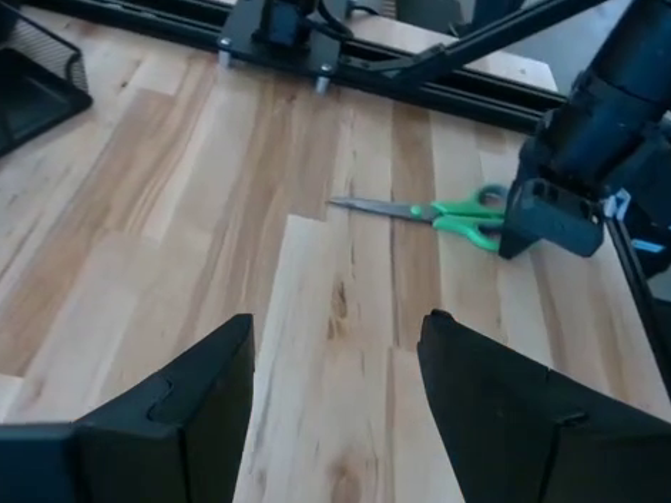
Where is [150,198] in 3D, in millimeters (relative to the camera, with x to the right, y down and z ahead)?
(-144, -41, 350)

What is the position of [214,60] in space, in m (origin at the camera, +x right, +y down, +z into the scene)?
(-0.126, -0.199, 0.473)

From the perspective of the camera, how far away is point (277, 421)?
0.907ft

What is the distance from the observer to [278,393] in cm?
28.6

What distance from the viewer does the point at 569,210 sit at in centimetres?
34.1

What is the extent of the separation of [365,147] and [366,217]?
3.49 inches

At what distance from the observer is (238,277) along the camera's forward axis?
0.329m

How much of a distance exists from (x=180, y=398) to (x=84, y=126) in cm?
38.9

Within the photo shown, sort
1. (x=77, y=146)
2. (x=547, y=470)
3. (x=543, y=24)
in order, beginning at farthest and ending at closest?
(x=543, y=24) → (x=77, y=146) → (x=547, y=470)

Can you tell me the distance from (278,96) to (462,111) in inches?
7.94

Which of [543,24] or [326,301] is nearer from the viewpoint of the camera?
[326,301]

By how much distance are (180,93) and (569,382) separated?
0.436m

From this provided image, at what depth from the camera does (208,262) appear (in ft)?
1.083

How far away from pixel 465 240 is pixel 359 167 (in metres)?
0.115

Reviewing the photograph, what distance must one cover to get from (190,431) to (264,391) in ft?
0.778

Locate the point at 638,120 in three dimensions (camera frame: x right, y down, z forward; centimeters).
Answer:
(20.3, -8.8, 32.3)

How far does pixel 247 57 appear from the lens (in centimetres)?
46.5

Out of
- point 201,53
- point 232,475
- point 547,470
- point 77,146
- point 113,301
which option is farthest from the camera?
point 201,53

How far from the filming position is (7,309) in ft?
0.891

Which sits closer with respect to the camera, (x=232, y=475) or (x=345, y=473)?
(x=232, y=475)

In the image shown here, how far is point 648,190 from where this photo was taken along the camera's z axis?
34.1 centimetres

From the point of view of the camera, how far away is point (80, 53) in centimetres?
35.3

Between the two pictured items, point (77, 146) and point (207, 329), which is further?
point (77, 146)
